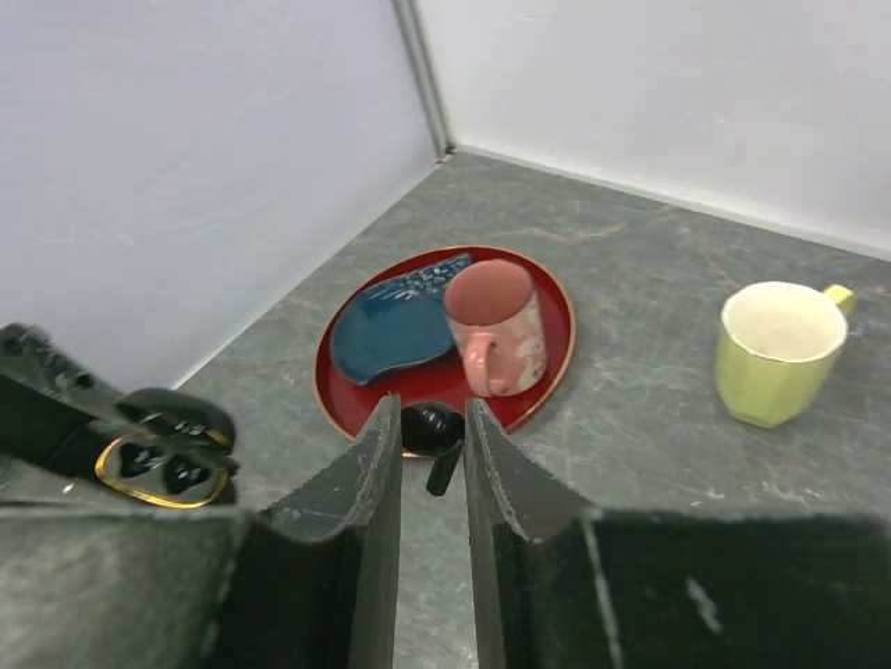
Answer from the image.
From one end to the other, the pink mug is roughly 5.3 inches.
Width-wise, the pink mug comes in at 3.2 inches.
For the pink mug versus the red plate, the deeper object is the red plate.
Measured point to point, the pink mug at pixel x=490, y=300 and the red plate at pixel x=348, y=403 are 8.5 inches apart.
